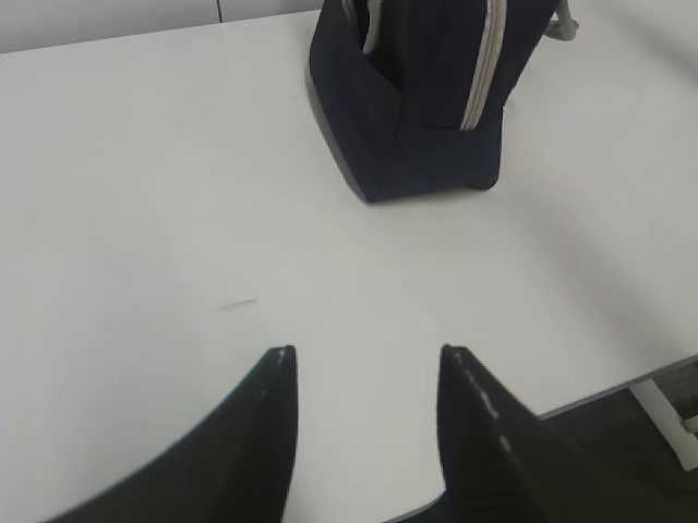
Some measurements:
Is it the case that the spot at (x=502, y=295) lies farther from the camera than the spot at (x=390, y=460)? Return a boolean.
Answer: true
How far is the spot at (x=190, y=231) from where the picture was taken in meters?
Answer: It's about 0.451 meters away.
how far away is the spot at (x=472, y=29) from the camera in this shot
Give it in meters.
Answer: The depth is 0.374 meters.
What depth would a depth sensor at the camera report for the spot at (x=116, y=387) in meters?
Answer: Depth: 0.370 meters.
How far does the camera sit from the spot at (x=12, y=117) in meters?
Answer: Around 0.536 meters.
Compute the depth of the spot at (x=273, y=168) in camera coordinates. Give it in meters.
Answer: I'd estimate 0.499 meters.
